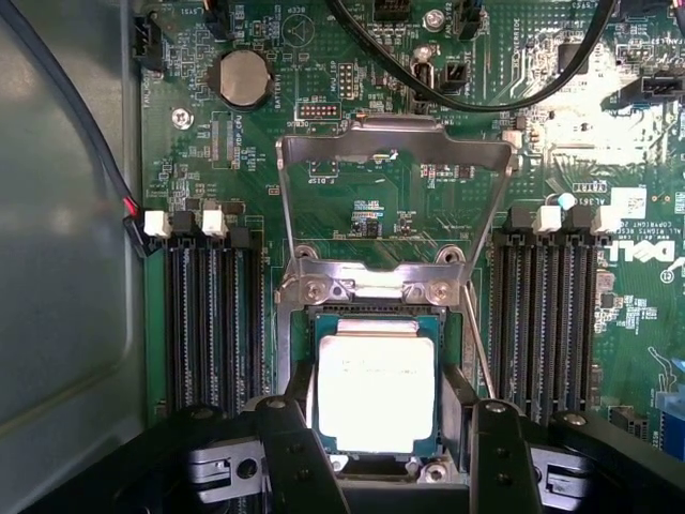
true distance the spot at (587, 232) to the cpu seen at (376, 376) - 9.0 cm
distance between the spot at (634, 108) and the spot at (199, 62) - 16.5 cm
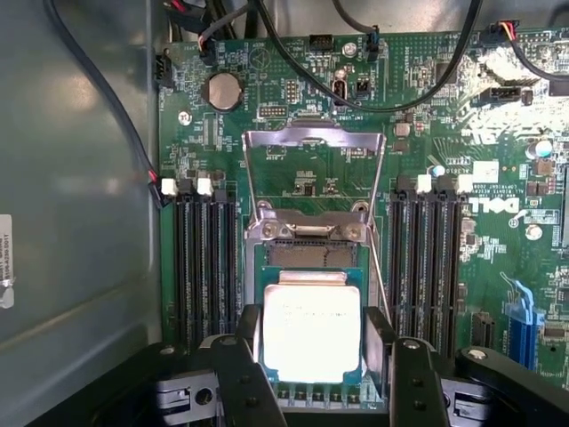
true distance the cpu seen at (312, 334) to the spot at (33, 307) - 10.3 cm
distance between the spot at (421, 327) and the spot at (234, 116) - 16.2 cm
